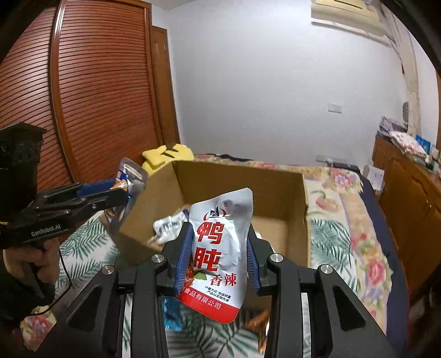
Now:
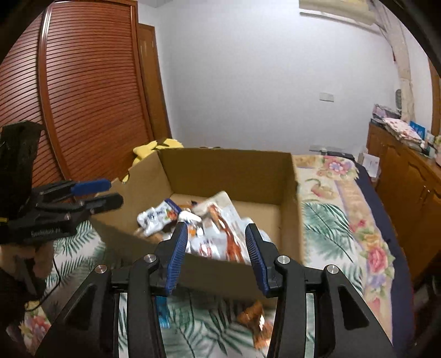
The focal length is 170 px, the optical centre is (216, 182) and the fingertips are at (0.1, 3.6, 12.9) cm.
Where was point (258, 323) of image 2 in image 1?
[264, 329]
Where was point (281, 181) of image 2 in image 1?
[290, 198]
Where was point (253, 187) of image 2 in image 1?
[263, 202]
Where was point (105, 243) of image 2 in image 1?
[118, 249]
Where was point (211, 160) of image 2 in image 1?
[223, 173]
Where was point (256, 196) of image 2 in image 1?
[265, 211]
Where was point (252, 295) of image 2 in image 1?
[259, 304]
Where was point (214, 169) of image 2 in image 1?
[226, 183]
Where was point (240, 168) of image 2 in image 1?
[252, 183]
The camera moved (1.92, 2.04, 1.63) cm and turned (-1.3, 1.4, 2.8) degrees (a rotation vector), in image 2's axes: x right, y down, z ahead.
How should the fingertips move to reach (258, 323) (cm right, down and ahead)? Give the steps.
In image 1: (264, 329)
Lens distortion: too large to triangulate
Depth by eye ~ 14.9 cm
Right of the camera ~ 5.2 cm
Down from the camera ~ 17.1 cm
From the fingertips = (right, down, depth) - fingertips = (5.2, 17.1, 14.9) - (0.1, 3.6, 12.9) = (5.1, 13.5, 2.0) cm
Would closing now pinch that exact spot? no
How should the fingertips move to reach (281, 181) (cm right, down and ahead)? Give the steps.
In image 1: (290, 198)
Lens distortion: small
Without the rotation = (290, 198) rotated by (1.3, -1.4, -2.8) degrees = (286, 190)
Parallax in y = 190 - 181 = 9 px, too small to triangulate
Depth by eye ~ 32.6 cm
Right of the camera ~ 13.3 cm
Down from the camera ~ -0.3 cm
From the fingertips = (right, down, depth) - fingertips = (13.3, -0.3, 32.6) - (0.1, 3.6, 12.9) = (13.2, -3.9, 19.7) cm
Would closing now pinch that exact spot? no
